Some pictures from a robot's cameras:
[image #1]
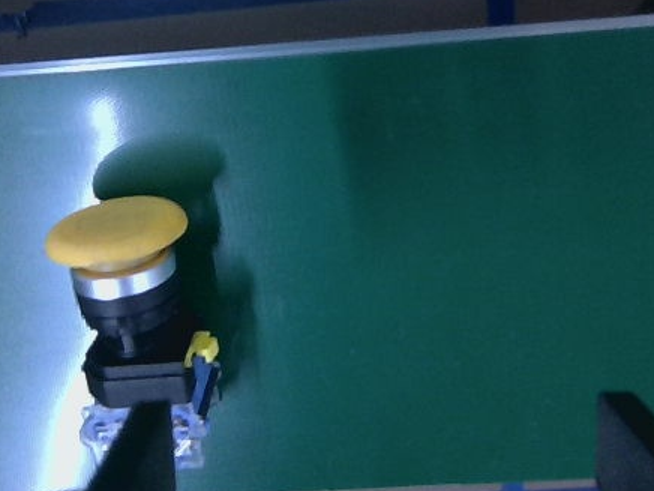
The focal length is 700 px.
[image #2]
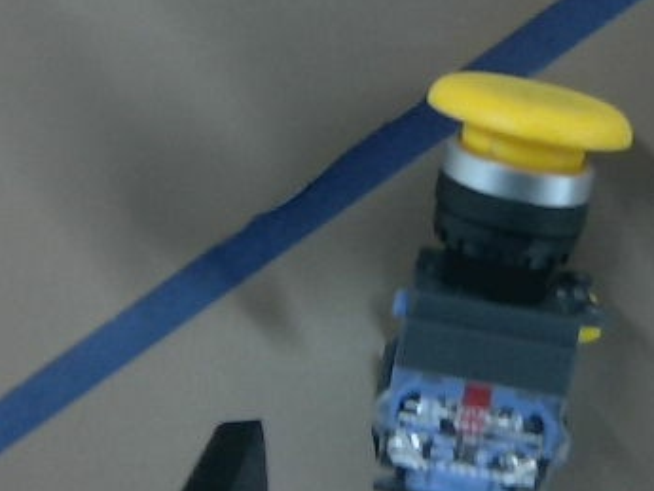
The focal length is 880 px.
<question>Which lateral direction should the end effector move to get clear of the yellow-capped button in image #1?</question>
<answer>right</answer>
